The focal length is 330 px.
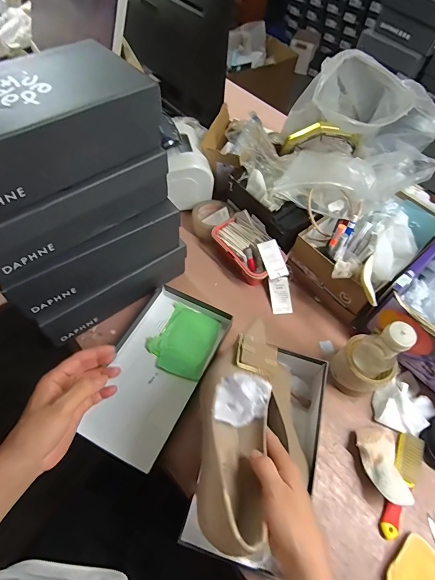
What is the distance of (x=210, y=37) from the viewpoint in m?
0.74

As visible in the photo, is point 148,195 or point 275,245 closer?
point 148,195

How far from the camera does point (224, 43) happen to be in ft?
2.42

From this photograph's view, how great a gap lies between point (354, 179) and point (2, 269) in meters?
0.62

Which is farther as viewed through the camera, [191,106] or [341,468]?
[191,106]

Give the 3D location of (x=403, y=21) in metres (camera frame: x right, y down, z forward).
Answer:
(0.426, -0.615, 0.754)

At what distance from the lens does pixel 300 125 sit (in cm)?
75.0

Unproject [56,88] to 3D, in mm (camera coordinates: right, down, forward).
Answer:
(-203, -254, 415)

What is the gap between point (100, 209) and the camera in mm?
499

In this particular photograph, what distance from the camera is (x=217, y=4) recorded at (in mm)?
683

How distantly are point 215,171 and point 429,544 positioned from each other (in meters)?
0.78

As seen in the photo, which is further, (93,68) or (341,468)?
(341,468)

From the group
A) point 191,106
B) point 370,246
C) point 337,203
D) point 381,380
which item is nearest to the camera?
point 381,380

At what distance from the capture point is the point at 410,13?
29.02 inches

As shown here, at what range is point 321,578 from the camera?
0.991 feet

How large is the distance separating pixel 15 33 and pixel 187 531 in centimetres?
132.5

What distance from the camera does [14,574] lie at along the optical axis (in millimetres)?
377

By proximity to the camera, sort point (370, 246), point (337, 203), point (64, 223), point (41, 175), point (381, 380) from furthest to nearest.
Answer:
point (337, 203) → point (370, 246) → point (381, 380) → point (64, 223) → point (41, 175)

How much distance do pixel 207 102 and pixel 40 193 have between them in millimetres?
580

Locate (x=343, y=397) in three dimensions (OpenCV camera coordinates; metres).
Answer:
(0.234, 0.200, 0.611)

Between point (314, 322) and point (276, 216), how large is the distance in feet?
0.78

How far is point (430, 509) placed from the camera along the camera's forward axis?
51.8 cm

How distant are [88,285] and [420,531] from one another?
0.64m
